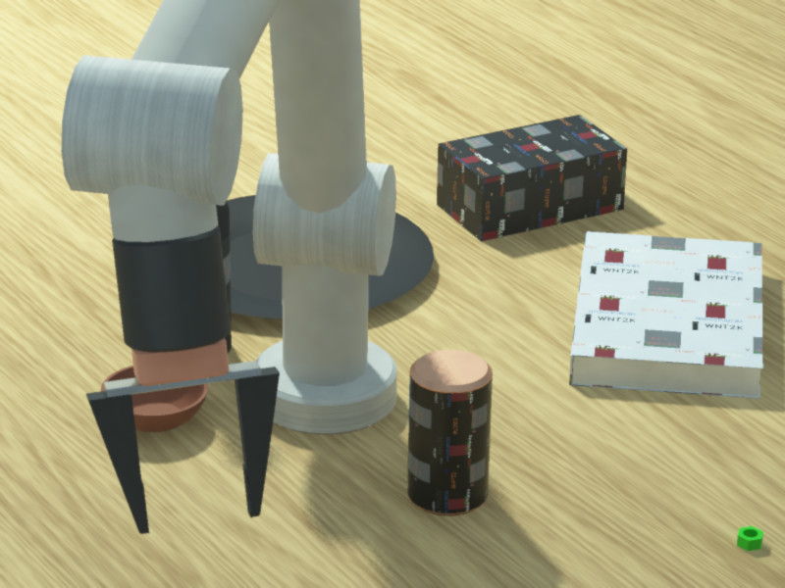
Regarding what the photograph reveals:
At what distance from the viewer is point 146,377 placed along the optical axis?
6.095 ft

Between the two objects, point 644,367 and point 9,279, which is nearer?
point 644,367

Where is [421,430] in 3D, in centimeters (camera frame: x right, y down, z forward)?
(2.3, 10.9, 215.0)

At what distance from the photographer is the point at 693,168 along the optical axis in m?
2.776

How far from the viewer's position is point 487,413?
215.2 centimetres

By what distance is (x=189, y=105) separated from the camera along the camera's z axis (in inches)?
70.70

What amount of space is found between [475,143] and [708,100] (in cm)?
38.3

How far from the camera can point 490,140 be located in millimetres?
2664

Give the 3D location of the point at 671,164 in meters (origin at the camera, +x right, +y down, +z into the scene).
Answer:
(0.288, -0.134, 2.783)

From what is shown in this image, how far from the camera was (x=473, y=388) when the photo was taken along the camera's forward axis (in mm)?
2127

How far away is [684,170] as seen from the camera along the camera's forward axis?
277.1 centimetres

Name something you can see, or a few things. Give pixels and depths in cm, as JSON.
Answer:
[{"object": "book", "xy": [669, 316], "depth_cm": 242.5}, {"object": "box", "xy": [531, 176], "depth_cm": 261.3}]

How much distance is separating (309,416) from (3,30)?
96.7 centimetres

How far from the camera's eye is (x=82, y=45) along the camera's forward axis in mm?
3040

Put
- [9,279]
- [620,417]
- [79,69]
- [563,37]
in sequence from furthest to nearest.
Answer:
[563,37], [9,279], [620,417], [79,69]

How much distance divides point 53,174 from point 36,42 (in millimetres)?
352

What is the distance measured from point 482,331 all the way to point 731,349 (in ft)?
0.765

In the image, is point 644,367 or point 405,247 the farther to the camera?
point 405,247
